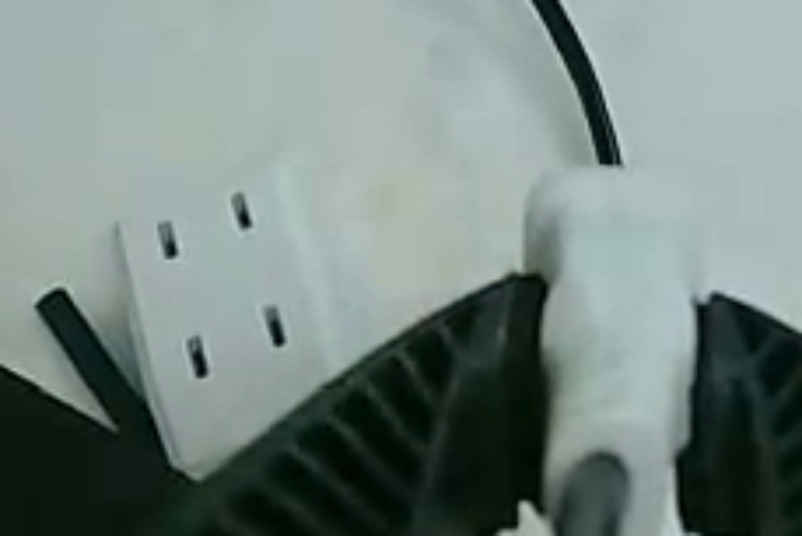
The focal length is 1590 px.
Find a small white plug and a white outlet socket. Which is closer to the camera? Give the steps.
Small white plug: at (600, 285), depth ≈ 12.5 cm
White outlet socket: at (232, 285), depth ≈ 24.3 cm
Depths: 12.5 < 24.3
Closer: small white plug
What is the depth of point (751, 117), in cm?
27.2
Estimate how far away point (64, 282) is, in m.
0.277
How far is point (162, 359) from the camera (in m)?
0.237
